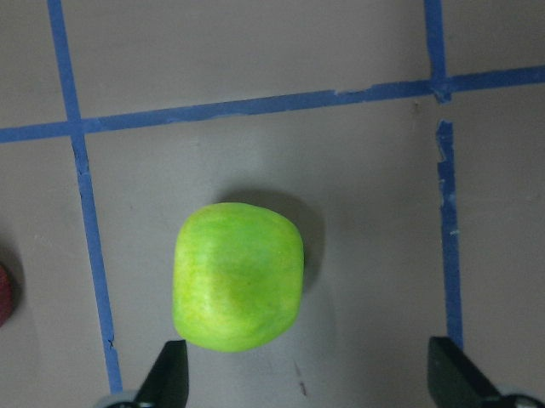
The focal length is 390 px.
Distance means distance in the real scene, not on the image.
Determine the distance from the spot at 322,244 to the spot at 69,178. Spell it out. eighteen centimetres
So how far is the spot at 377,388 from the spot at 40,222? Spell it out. twenty-six centimetres
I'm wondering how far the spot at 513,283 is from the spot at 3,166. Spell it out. thirty-five centimetres
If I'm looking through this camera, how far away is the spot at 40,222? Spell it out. twenty-eight centimetres
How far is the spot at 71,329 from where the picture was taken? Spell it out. twenty-nine centimetres
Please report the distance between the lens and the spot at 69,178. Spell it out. twenty-seven centimetres
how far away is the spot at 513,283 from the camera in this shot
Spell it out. twenty-five centimetres
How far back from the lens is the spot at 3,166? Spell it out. twenty-eight centimetres
